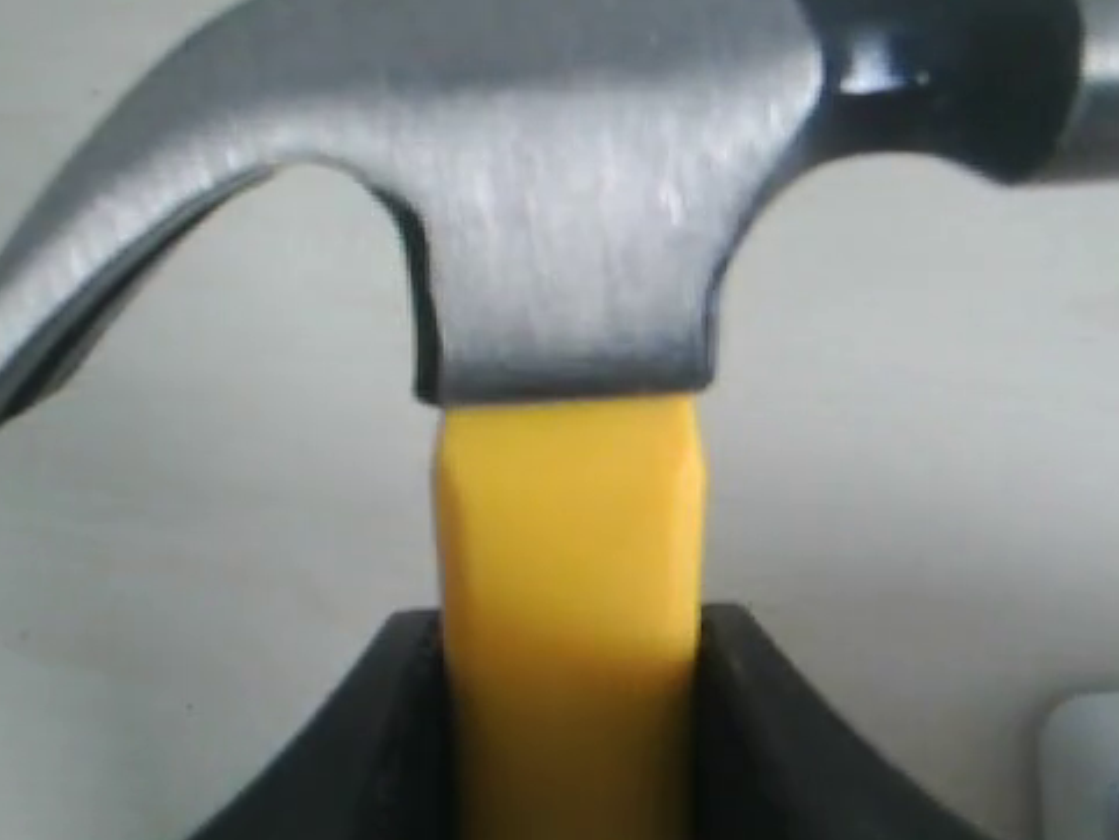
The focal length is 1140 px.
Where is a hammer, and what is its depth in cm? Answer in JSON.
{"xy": [574, 103], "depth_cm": 8.3}
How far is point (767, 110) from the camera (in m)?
0.083
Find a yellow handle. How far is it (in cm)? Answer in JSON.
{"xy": [569, 502], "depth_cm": 9.2}
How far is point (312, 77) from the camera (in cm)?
8.4
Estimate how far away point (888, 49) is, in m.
0.085
